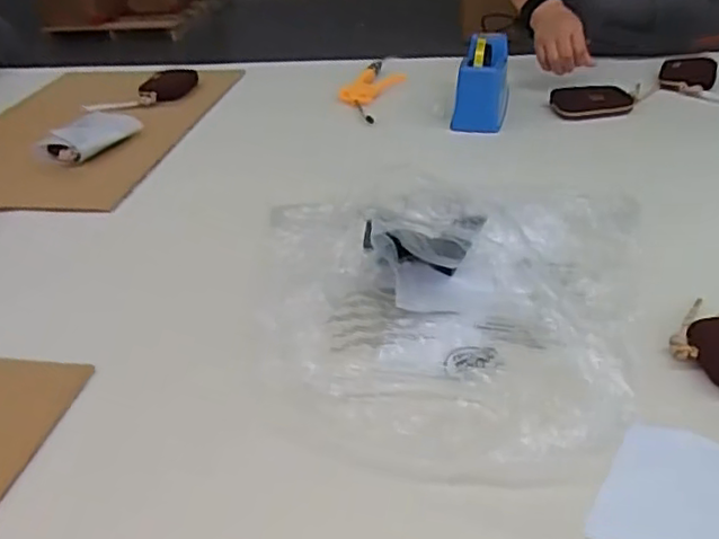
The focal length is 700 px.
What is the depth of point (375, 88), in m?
1.156
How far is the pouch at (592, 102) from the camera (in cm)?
105.8
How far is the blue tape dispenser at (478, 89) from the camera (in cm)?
106.7
